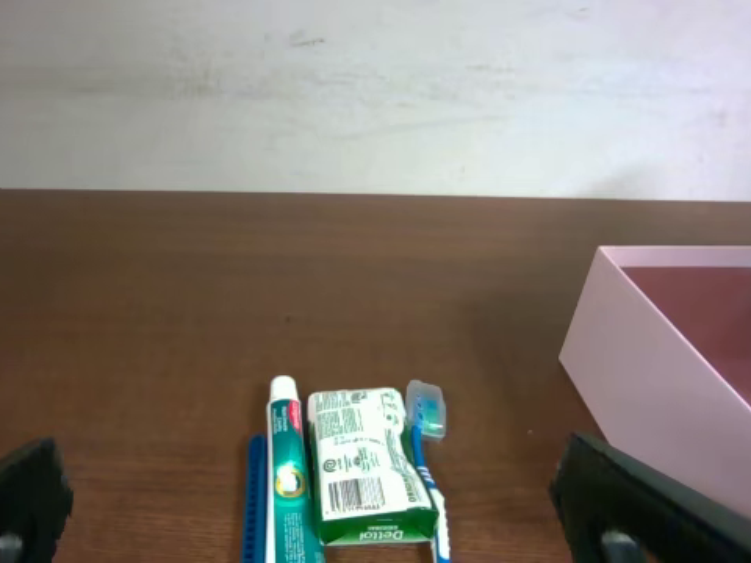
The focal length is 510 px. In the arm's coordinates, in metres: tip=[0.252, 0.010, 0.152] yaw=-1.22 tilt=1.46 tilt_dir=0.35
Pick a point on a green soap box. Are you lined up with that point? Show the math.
Green soap box: at (360, 471)
Where the gripper would land if lowered straight down: below the image
Gap right in the image ~ 0.024 m
Gap up in the image ~ 0.099 m
Image right, in the arm's axes = (cos(yaw), sin(yaw)) = (cos(-1.22), sin(-1.22)) = (0.344, -0.939)
Image up, in the arm's axes = (-sin(yaw), cos(yaw)) = (0.939, 0.344)
Move = gap right * image right + gap up * image up = 0.024 * (0.344, -0.939) + 0.099 * (0.939, 0.344) = (0.101, 0.012) m
Target = tip + move = (0.252, 0.010) + (0.101, 0.012) = (0.353, 0.022) m
Distance to move = sqrt(0.101**2 + 0.012**2) = 0.102 m
Lined up (within 0.02 m)? 0.102 >= 0.02, so no
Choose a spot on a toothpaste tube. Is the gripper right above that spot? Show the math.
Toothpaste tube: at (285, 471)
Where the gripper would land if lowered straight down: below the image
Gap right in the image ~ -0.013 m
Gap up in the image ~ 0.109 m
Image right, in the arm's axes = (cos(yaw), sin(yaw)) = (cos(-1.22), sin(-1.22)) = (0.344, -0.939)
Image up, in the arm's axes = (-sin(yaw), cos(yaw)) = (0.939, 0.344)
Move = gap right * image right + gap up * image up = -0.013 * (0.344, -0.939) + 0.109 * (0.939, 0.344) = (0.098, 0.050) m
Target = tip + move = (0.252, 0.010) + (0.098, 0.050) = (0.350, 0.060) m
Distance to move = sqrt(0.098**2 + 0.050**2) = 0.110 m
Lined up (within 0.02 m)? 0.110 >= 0.02, so no
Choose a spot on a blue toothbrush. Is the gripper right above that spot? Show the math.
Blue toothbrush: at (427, 423)
Where the gripper would land if lowered straight down: below the image
Gap right in the image ~ 0.070 m
Gap up in the image ~ 0.150 m
Image right, in the arm's axes = (cos(yaw), sin(yaw)) = (cos(-1.22), sin(-1.22)) = (0.344, -0.939)
Image up, in the arm's axes = (-sin(yaw), cos(yaw)) = (0.939, 0.344)
Move = gap right * image right + gap up * image up = 0.070 * (0.344, -0.939) + 0.150 * (0.939, 0.344) = (0.165, -0.014) m
Target = tip + move = (0.252, 0.010) + (0.165, -0.014) = (0.417, -0.004) m
Distance to move = sqrt(0.165**2 + (-0.014)**2) = 0.166 m
Lined up (within 0.02 m)? 0.166 >= 0.02, so no
